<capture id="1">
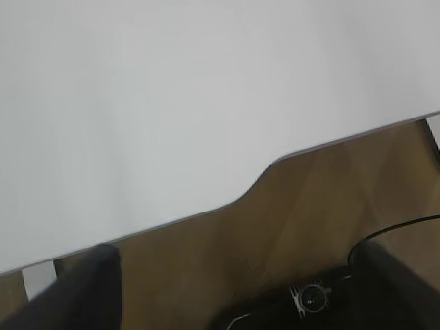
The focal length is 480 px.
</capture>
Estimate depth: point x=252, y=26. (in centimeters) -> 40.7 cm
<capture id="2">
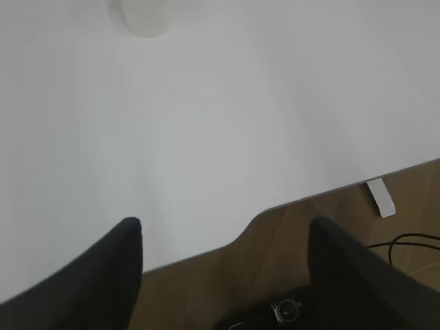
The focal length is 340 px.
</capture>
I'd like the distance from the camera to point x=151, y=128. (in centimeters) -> 41.3 cm
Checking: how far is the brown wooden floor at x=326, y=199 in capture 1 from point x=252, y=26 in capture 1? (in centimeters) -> 82.7 cm
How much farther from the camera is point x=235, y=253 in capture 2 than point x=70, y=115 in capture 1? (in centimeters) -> 74.1 cm
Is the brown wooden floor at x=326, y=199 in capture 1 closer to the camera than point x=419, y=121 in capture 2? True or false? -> False
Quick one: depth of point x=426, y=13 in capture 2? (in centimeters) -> 55.5 cm
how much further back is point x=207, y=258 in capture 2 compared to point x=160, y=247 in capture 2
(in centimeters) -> 72.7 cm
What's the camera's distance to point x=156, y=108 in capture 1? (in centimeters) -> 38.0 cm
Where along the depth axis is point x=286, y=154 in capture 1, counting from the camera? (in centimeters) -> 38.8 cm
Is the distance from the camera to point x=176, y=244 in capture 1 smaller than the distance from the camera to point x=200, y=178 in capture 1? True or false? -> False
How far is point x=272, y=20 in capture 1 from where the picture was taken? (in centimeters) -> 41.2 cm
